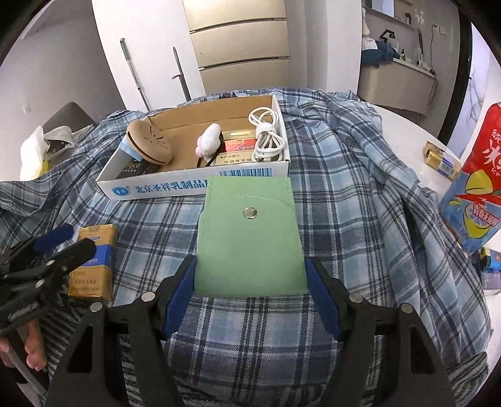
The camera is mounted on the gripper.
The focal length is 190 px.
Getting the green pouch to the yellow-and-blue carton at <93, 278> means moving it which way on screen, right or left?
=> left
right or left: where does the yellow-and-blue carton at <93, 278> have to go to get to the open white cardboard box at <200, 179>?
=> right
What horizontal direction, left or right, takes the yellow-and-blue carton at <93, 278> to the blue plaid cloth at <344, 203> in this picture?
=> right
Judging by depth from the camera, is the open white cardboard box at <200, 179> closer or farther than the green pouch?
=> farther
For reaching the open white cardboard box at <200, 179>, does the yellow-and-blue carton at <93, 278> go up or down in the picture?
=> up
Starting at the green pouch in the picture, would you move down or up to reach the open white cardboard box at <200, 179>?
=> up
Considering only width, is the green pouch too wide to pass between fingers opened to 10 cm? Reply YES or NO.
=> NO
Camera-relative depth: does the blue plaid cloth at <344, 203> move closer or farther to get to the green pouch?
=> closer
